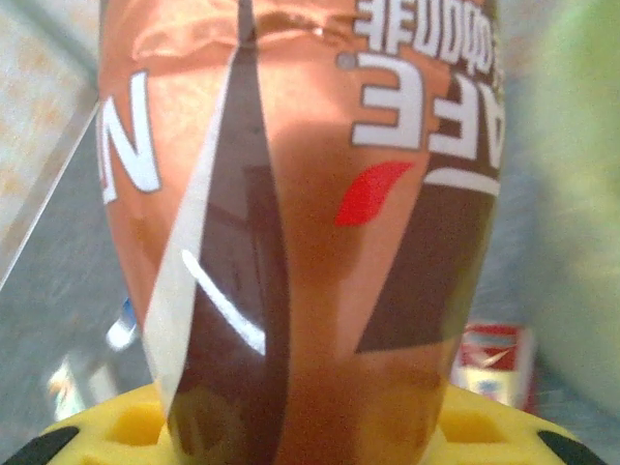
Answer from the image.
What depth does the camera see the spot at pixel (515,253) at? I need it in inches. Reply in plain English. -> Seen from the camera, the spot at pixel (515,253) lies at a depth of 16.1 in.
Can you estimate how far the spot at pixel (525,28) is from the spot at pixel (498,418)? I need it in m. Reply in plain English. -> A string stretched from the spot at pixel (498,418) to the spot at pixel (525,28) would measure 0.471 m.
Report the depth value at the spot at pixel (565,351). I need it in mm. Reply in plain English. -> Measured from the camera, the spot at pixel (565,351) is 288 mm away.
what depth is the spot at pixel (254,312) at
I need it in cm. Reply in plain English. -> The spot at pixel (254,312) appears at a camera distance of 4.7 cm.
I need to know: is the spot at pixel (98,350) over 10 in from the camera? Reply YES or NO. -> YES
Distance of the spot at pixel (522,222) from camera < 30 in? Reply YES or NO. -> YES
